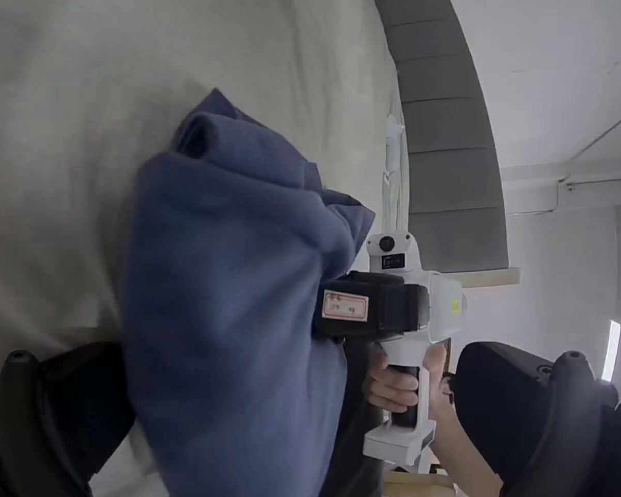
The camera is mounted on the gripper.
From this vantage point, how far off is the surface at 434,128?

721 millimeters

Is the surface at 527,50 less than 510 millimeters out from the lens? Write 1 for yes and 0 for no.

0

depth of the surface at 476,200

715 millimeters

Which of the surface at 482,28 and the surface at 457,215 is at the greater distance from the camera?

The surface at 482,28

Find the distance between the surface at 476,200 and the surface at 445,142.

181 millimeters

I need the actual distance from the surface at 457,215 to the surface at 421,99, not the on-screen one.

339 millimeters

